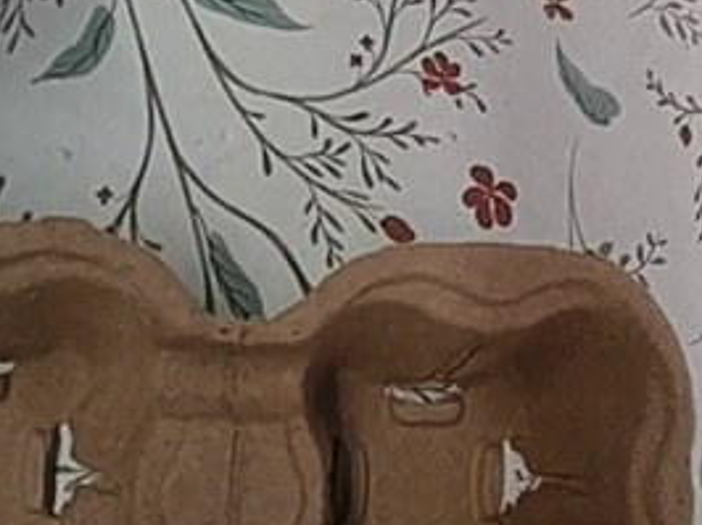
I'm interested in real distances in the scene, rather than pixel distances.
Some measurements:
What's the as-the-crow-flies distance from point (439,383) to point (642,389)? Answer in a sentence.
That's roughly 0.051 m.

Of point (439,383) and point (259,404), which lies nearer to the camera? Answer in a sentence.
That's point (259,404).

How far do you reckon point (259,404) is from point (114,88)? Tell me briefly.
Straight line: 0.090 m.

